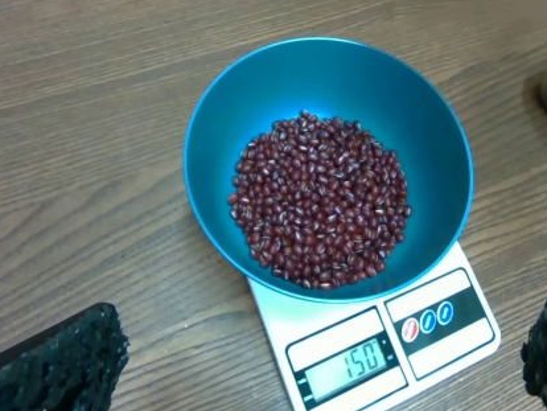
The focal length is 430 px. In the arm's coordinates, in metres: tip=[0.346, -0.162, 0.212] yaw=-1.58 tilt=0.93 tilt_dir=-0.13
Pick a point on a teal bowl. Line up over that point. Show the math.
Teal bowl: pixel (330, 77)
Spot straight below the gripper: (284, 367)
Gap right in the image ~ 0.018 m
Gap up in the image ~ 0.184 m
Image right, in the arm's axes = (cos(yaw), sin(yaw)) = (cos(-1.58), sin(-1.58)) = (-0.009, -1.000)
Image up, in the arm's axes = (-sin(yaw), cos(yaw)) = (1.000, -0.009)
Move = gap right * image right + gap up * image up = 0.018 * (-0.009, -1.000) + 0.184 * (1.000, -0.009) = (0.184, -0.020) m
Target = tip + move = (0.346, -0.162) + (0.184, -0.020) = (0.530, -0.182) m
Distance to move = sqrt(0.184**2 + (-0.020)**2) = 0.185 m
Already lined up (within 0.02 m)? 0.185 >= 0.02, so no
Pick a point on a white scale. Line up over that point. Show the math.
White scale: pixel (366, 353)
Spot straight below the gripper: (284, 367)
Gap right in the image ~ 0.054 m
Gap up in the image ~ 0.009 m
Image right, in the arm's axes = (cos(yaw), sin(yaw)) = (cos(-1.58), sin(-1.58)) = (-0.009, -1.000)
Image up, in the arm's axes = (-sin(yaw), cos(yaw)) = (1.000, -0.009)
Move = gap right * image right + gap up * image up = 0.054 * (-0.009, -1.000) + 0.009 * (1.000, -0.009) = (0.009, -0.054) m
Target = tip + move = (0.346, -0.162) + (0.009, -0.054) = (0.355, -0.216) m
Distance to move = sqrt(0.009**2 + (-0.054)**2) = 0.055 m
Already lined up (within 0.02 m)? 0.055 >= 0.02, so no
